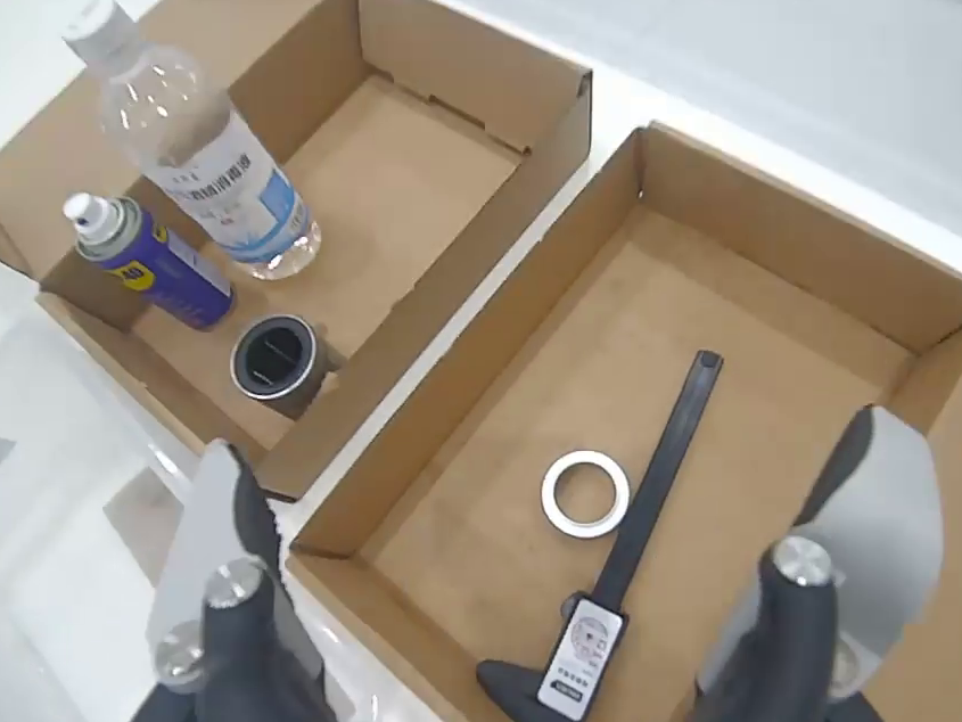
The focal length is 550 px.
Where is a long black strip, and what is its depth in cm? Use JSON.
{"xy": [635, 531], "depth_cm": 30.2}
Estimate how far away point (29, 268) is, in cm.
34.5
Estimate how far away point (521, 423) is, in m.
0.339
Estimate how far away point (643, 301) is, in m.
0.352
